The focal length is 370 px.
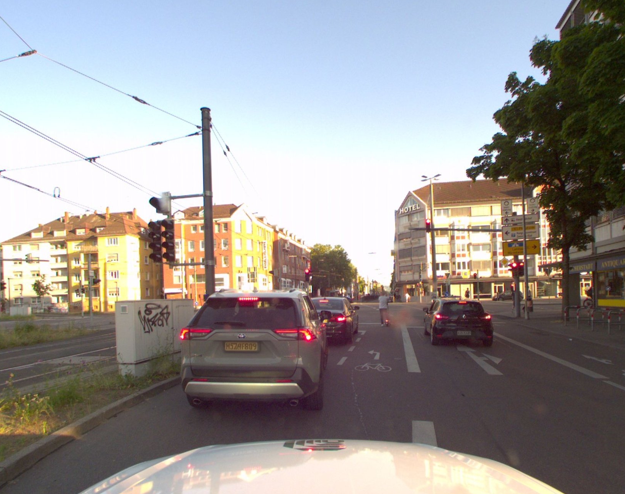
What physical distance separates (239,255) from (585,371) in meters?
67.0

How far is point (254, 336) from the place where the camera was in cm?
428

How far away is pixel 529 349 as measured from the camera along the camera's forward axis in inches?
394

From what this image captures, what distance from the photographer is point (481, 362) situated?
818 cm

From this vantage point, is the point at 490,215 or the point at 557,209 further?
the point at 490,215

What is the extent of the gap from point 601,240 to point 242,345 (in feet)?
82.1

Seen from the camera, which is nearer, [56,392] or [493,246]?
[56,392]

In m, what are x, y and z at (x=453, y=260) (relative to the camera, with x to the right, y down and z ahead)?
(24.01, 2.52, 63.88)

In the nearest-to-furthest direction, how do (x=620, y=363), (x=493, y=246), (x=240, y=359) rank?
(x=240, y=359) < (x=620, y=363) < (x=493, y=246)

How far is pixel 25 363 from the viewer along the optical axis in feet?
30.2

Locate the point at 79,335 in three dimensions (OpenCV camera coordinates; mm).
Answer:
(-11030, 4141, 17040)

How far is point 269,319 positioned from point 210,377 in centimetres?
98

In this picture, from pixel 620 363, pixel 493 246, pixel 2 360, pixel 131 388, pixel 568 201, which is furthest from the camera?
pixel 493 246

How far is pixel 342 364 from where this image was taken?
813cm

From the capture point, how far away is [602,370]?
7264 mm

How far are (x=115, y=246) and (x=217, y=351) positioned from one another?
77.5 m

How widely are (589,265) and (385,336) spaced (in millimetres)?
14096

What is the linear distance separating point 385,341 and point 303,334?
8.29 metres

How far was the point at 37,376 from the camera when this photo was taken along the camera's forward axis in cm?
756

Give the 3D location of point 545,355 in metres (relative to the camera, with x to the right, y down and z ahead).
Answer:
(5.81, 2.68, 9.04)

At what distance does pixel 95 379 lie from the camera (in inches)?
265

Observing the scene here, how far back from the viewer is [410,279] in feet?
220

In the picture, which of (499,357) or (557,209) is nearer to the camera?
(499,357)
